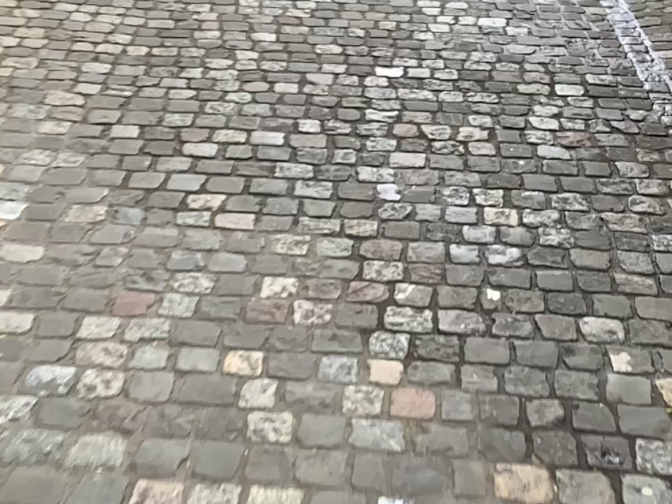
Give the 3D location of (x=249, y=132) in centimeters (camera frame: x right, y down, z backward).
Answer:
(-25, -35, -335)

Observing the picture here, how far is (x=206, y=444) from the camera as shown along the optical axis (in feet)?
6.85

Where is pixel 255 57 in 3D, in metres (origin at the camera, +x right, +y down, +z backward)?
(-0.27, -0.66, -3.91)

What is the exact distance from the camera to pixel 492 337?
2.44m

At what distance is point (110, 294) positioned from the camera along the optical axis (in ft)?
8.34

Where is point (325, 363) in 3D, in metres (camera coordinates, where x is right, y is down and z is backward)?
(-0.02, 0.22, -2.32)

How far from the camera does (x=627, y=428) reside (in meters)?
2.16

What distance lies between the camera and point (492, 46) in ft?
13.4

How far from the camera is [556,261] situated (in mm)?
2734

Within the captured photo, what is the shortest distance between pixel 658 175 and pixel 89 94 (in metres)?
1.73

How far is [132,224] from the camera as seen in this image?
284 centimetres

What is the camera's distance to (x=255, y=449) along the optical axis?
2080mm

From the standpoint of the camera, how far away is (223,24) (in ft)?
13.8
